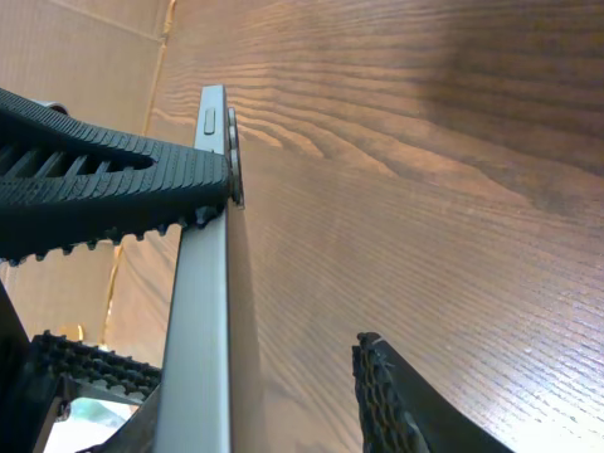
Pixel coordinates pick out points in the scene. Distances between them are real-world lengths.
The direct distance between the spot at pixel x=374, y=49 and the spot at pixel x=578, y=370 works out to 22.9cm.
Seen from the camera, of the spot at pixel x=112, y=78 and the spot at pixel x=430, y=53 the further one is the spot at pixel x=112, y=78.
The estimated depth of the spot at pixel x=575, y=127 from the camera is 18.9cm.
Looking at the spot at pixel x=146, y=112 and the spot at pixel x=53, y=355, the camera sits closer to the spot at pixel x=53, y=355.
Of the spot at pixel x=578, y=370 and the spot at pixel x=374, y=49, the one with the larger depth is the spot at pixel x=374, y=49.
